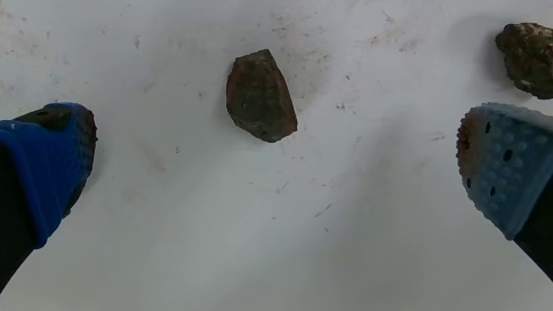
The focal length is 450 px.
[INFO] object width the brown mineral located at (259, 104): 0.7 in
[INFO] the brown mineral located at (259, 104) depth value: 5.0 in
